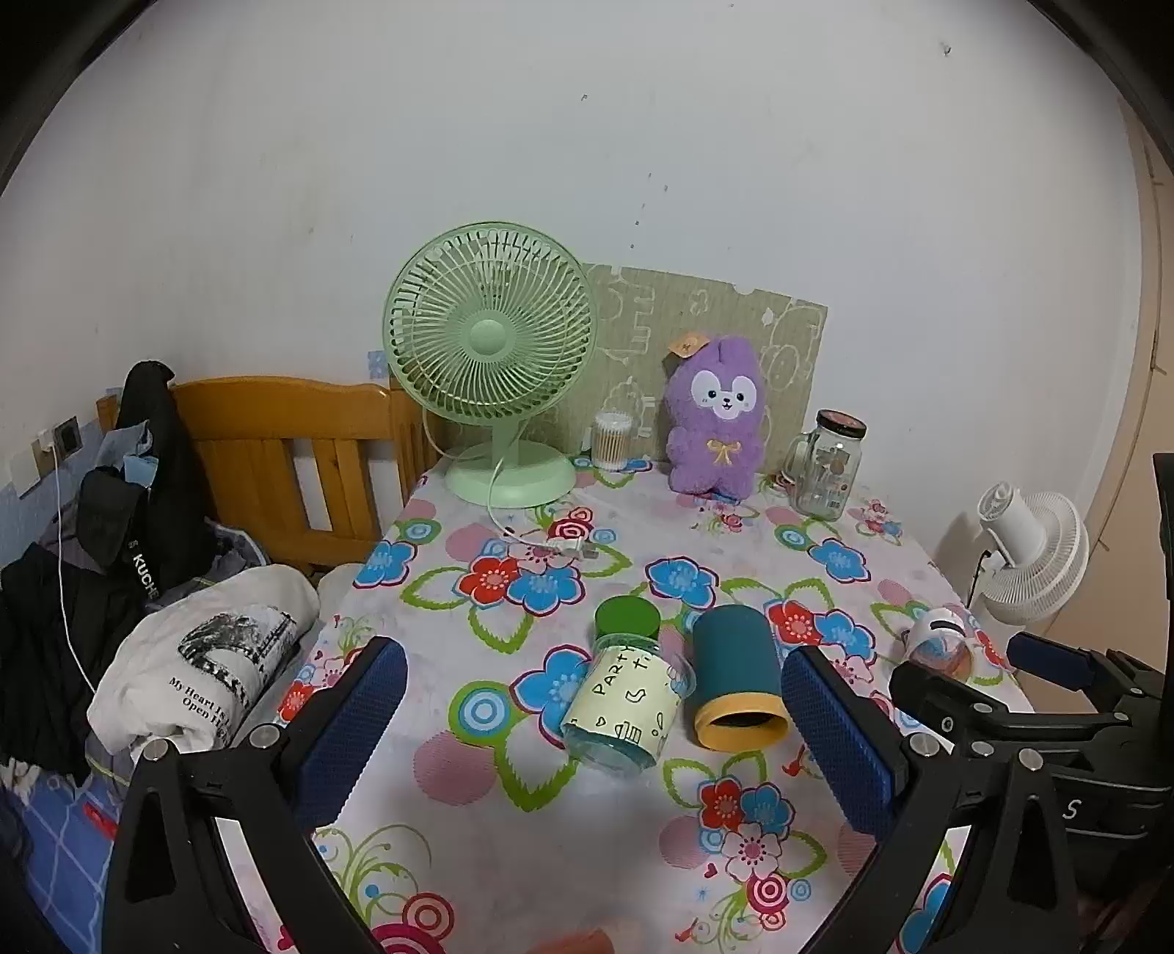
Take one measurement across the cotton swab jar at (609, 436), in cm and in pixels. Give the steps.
Actual size ≈ 8.4 cm
Edge pixels: (604, 470), (614, 413)
Size in the image = √((614 − 604)² + (470 − 413)²) = 58 px
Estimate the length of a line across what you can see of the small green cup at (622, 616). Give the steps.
Actual size ≈ 5.0 cm
Edge pixels: (594, 616), (660, 618)
Size in the image = √((660 − 594)² + (618 − 616)²) = 66 px
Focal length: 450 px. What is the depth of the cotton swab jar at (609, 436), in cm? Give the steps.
Depth = focal length × actual size ÷ size in the image = 450 × 8.4 ÷ 58 = 65.2 cm
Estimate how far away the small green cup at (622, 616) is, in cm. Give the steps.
Depth = focal length × actual size ÷ size in the image = 450 × 5.0 ÷ 66 = 34.1 cm
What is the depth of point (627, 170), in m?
0.474
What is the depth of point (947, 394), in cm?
60.6
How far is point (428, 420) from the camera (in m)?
0.611
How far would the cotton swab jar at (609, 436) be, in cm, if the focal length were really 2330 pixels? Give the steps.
Depth = focal length × actual size ÷ size in the image = 2330 × 8.4 ÷ 58 = 337.4 cm
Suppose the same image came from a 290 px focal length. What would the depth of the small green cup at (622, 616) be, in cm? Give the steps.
Depth = focal length × actual size ÷ size in the image = 290 × 5.0 ÷ 66 = 22.0 cm
